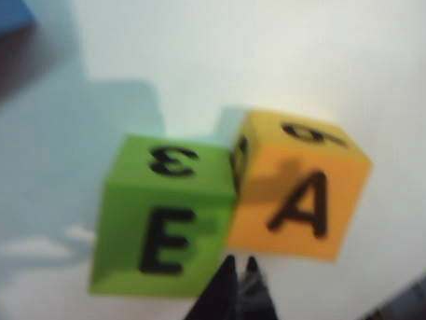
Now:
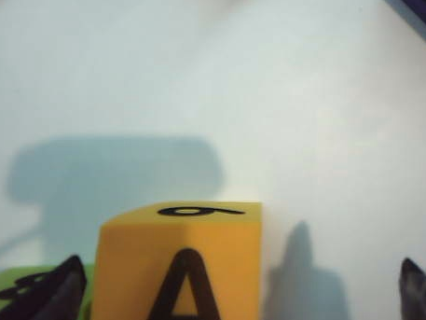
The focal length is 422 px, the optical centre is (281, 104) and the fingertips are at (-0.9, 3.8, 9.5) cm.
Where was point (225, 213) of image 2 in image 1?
[334, 144]
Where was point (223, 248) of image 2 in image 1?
[339, 173]
